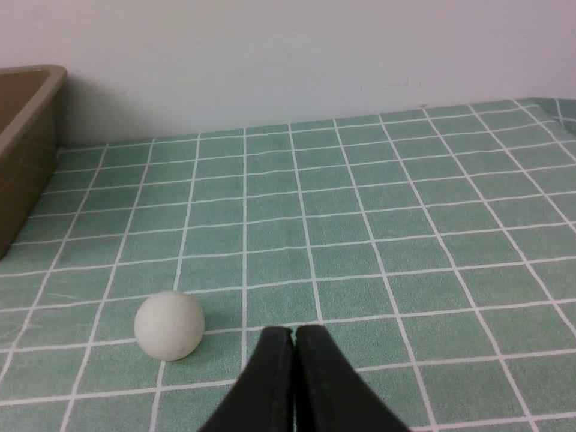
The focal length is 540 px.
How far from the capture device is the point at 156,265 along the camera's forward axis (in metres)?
0.401

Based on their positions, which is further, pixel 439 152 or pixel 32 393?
pixel 439 152

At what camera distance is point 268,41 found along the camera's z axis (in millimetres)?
547

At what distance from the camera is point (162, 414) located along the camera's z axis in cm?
29.1

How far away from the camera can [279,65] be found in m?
0.561

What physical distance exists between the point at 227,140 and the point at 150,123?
8.8 cm

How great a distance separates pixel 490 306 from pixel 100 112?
0.430 m

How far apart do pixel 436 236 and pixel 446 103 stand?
0.816 ft

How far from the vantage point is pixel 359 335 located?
0.329m

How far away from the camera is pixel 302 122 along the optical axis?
597 millimetres

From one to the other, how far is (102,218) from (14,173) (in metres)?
0.076

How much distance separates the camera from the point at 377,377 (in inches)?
11.87

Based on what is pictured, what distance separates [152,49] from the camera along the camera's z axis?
1.775ft

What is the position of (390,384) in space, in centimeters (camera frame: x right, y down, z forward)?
(5.6, 9.2, 29.7)

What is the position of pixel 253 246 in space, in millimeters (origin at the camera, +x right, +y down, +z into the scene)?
(-26, 23, 413)

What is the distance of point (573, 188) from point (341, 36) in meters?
0.258

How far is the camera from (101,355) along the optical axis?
33.0 cm

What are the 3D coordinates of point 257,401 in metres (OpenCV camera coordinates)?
(-0.005, 0.028, 0.083)

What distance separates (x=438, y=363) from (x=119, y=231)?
0.269 metres

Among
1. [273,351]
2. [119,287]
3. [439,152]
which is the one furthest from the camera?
[439,152]

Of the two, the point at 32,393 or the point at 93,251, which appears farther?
the point at 93,251

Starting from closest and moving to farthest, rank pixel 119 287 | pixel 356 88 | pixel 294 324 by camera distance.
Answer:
pixel 294 324 < pixel 119 287 < pixel 356 88
